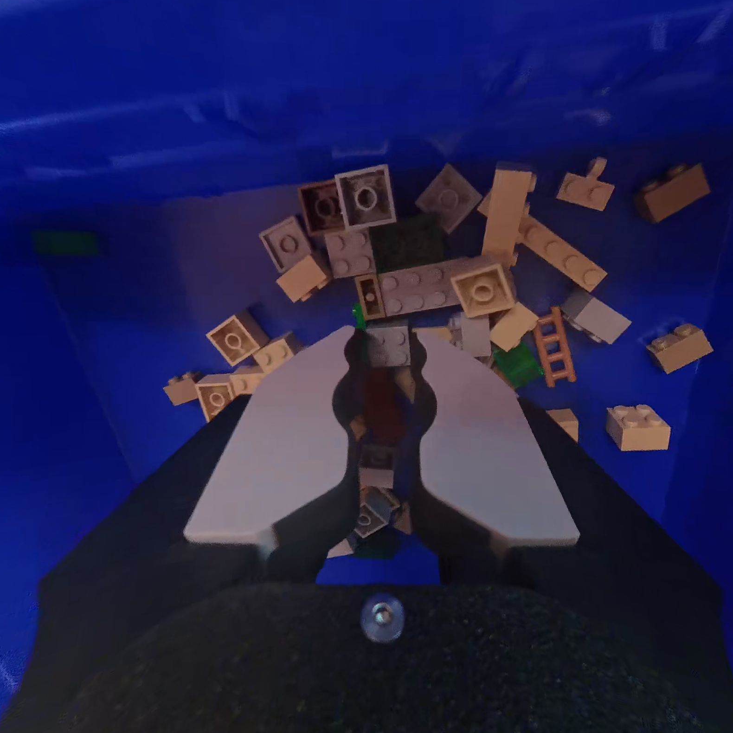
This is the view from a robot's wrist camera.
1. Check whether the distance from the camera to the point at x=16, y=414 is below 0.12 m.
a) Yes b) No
b)
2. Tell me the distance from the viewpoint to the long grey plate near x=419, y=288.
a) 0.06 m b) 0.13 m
b)
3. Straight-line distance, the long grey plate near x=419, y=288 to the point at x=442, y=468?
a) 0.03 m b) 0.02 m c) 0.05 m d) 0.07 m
d)
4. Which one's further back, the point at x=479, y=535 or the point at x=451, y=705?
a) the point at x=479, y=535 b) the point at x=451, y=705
a)
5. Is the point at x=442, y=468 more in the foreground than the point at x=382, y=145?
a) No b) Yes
b)
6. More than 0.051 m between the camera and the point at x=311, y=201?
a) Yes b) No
a)
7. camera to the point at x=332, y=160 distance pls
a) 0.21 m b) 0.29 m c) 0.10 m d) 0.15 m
c)
